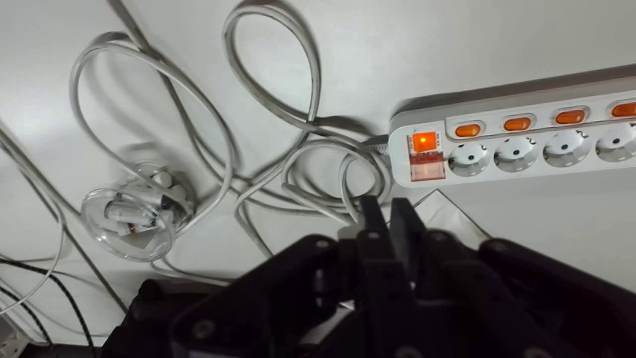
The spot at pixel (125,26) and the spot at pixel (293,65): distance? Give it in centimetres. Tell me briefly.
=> Somewhere around 18.0 cm.
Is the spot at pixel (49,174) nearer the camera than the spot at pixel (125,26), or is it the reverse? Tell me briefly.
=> The spot at pixel (125,26), I think.
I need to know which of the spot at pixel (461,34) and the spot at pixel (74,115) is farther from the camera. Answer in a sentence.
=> It would be the spot at pixel (74,115).
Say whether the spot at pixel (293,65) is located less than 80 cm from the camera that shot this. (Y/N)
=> Y.
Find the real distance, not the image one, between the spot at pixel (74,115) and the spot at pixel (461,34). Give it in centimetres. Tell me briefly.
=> roughly 42.6 cm
